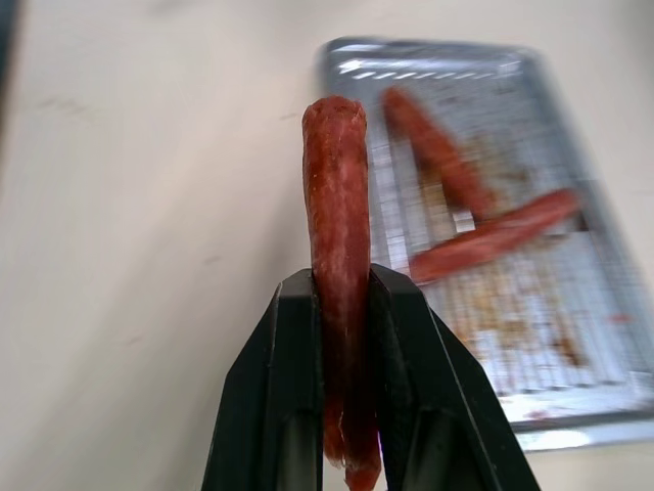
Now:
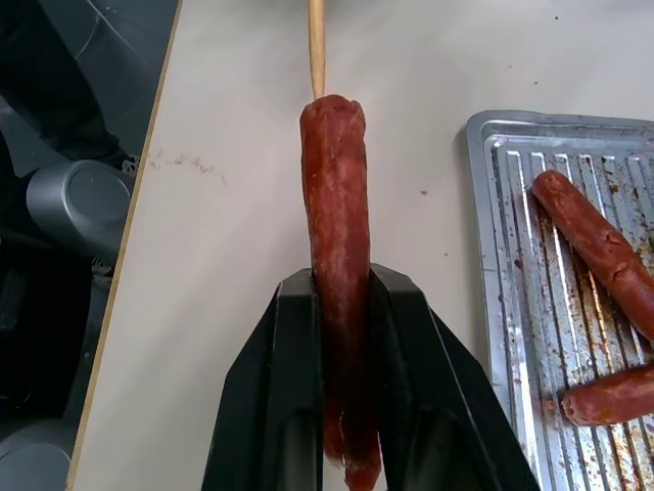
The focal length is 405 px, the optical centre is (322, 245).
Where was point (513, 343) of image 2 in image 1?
hidden
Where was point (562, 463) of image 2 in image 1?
hidden
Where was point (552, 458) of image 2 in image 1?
hidden
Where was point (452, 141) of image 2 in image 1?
[312, 65]
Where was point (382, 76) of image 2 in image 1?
[250, 14]
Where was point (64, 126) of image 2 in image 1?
out of view
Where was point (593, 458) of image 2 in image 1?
hidden
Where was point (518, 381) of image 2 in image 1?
hidden
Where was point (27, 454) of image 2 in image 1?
out of view
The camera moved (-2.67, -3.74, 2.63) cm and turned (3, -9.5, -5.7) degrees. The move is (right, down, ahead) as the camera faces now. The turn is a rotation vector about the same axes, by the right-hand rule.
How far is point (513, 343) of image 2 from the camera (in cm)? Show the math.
In image 1: hidden, so can't triangulate
Depth: about 17.9 cm
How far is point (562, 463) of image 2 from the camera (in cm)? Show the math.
In image 1: hidden, so can't triangulate
Depth: about 16.2 cm
